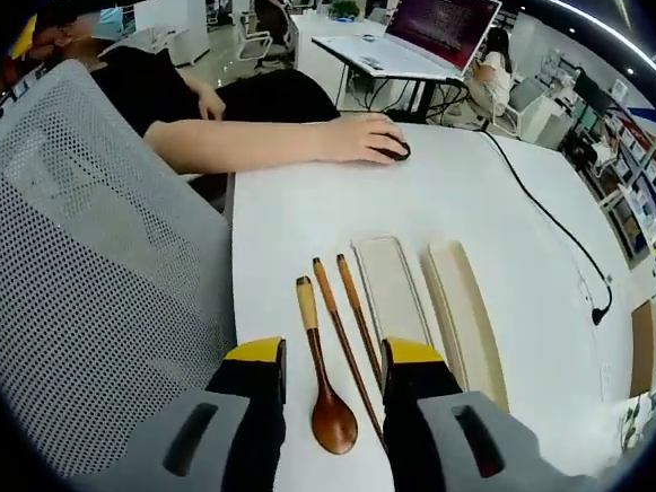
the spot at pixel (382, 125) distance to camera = 33 cm
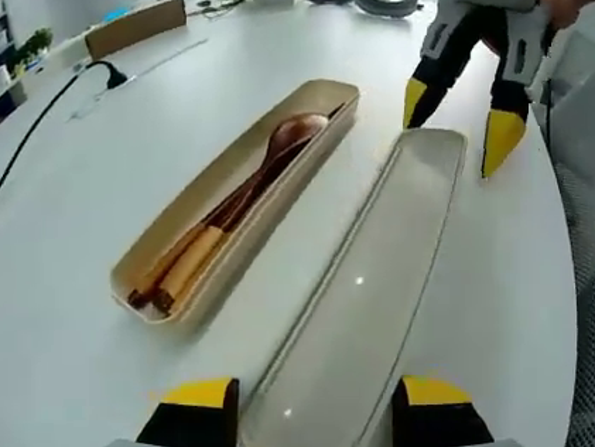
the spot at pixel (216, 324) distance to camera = 14 cm
